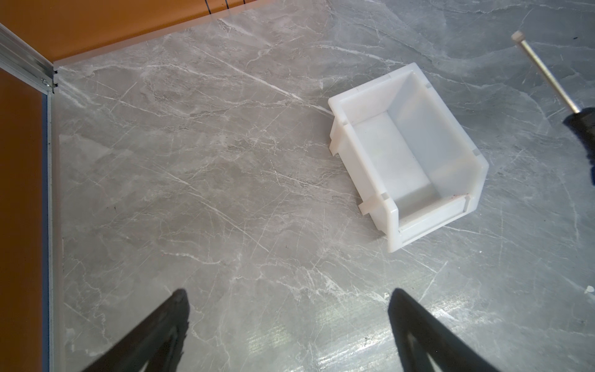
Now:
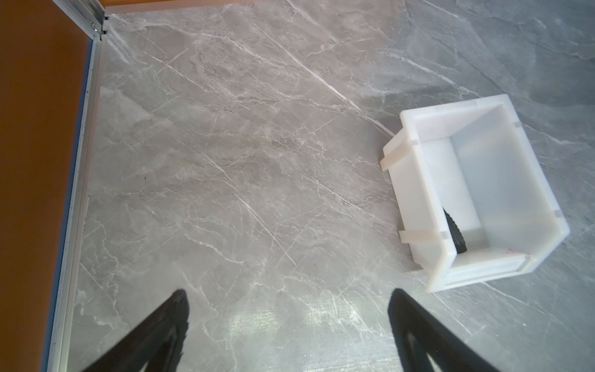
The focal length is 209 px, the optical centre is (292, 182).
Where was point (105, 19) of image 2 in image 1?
[55, 73]
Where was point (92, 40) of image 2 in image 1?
[46, 95]
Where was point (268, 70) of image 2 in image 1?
[213, 85]
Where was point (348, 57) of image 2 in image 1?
[284, 57]
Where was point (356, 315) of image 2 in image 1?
[331, 282]
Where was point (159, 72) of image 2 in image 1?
[112, 109]
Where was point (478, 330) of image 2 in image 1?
[442, 267]
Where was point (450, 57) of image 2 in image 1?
[374, 37]
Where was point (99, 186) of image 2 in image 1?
[72, 226]
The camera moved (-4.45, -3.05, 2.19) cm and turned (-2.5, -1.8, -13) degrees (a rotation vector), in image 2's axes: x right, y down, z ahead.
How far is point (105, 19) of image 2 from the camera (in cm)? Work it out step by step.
Match in image 1: (55, 73)
Lens distortion: small, but non-square pixels can throw off triangulation
Depth by eye ≈ 36.4 cm
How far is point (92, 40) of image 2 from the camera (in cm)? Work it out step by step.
Match in image 1: (46, 95)
Lens distortion: small, but non-square pixels can throw off triangulation
Depth by eye ≈ 36.3 cm
